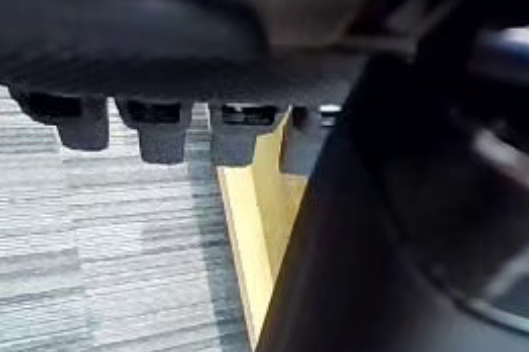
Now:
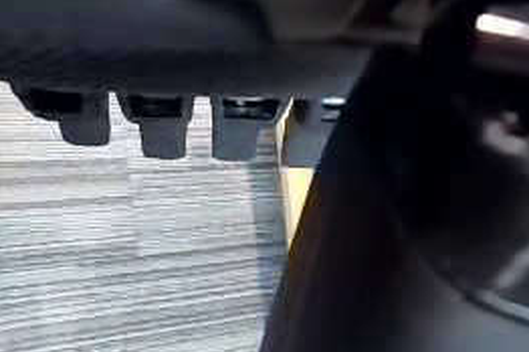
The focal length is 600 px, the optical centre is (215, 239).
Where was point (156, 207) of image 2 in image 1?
[110, 294]
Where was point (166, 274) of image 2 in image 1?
out of view
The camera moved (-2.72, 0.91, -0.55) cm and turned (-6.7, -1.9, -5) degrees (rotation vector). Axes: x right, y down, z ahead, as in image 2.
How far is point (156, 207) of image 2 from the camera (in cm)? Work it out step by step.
Same point in image 1: (110, 294)
Lens distortion: small
With the camera's turn undone = (110, 294) rotated by (6.7, 1.9, 5) degrees = (129, 215)
Shift in x = 129 − 156 = -27 px
Pixels from centre = 129 − 215 = -86 px
Depth = (focal length × move right − pixels from centre × move ahead) ÷ shift = (600 × (-2.72) − (-86) × (-0.55)) ÷ (-27) = (-1632 − 47.3) ÷ (-27) = -1679.3 ÷ (-27) = 62.2 cm
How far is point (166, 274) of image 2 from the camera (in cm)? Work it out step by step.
Same point in image 1: out of view, so can't triangulate
Estimated depth ≈ 61.5 cm
